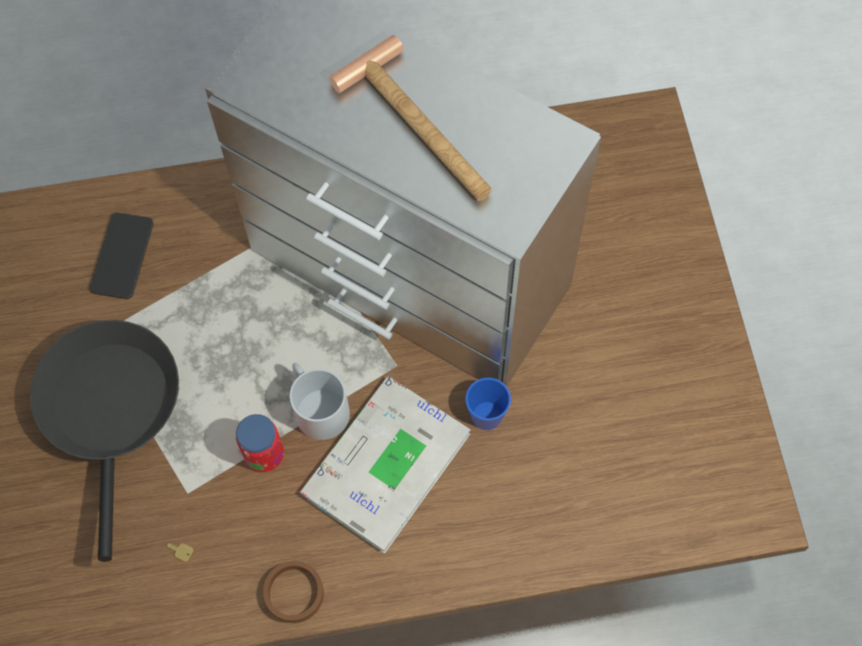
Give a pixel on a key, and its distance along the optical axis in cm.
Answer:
(182, 551), 211.9 cm

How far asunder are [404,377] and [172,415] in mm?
382

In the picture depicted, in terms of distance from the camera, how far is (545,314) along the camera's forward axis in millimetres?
2201

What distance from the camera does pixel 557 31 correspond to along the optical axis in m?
3.325

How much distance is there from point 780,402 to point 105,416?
1481mm

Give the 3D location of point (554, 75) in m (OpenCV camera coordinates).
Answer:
(0.297, -0.598, 3.275)

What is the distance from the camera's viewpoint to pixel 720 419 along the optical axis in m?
2.197

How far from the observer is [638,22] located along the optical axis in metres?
3.332

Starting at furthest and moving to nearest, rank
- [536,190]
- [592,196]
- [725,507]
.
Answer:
[592,196] > [725,507] > [536,190]

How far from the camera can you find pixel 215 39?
3.327 m

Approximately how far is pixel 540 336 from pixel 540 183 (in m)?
0.486

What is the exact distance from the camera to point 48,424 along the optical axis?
7.151 feet

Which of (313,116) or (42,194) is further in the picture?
(42,194)

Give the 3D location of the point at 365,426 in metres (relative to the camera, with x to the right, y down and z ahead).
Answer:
(-0.104, 0.165, 2.176)

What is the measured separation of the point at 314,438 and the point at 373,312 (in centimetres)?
22.9

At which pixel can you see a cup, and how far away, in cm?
(488,403), 220.9 cm

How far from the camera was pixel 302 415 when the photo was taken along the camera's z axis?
2110 millimetres

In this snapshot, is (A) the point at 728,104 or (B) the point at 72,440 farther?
(A) the point at 728,104

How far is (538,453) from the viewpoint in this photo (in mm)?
2178
